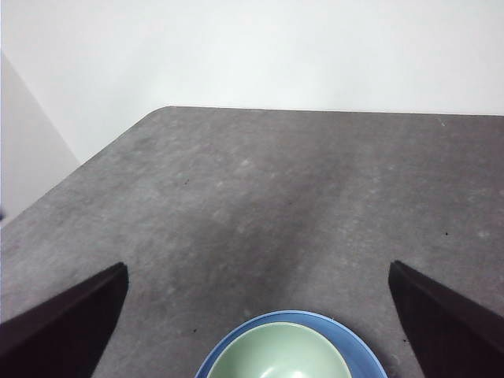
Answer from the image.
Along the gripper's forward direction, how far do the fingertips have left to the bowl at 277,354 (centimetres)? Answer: 18.8 cm
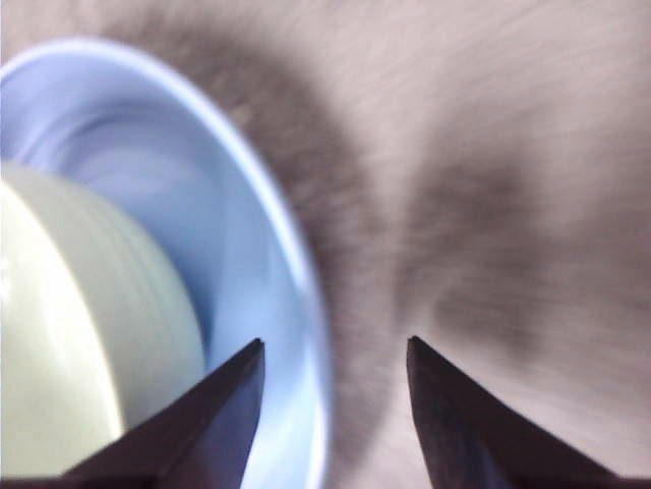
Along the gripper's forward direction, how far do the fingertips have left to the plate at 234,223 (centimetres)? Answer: 5.2 cm
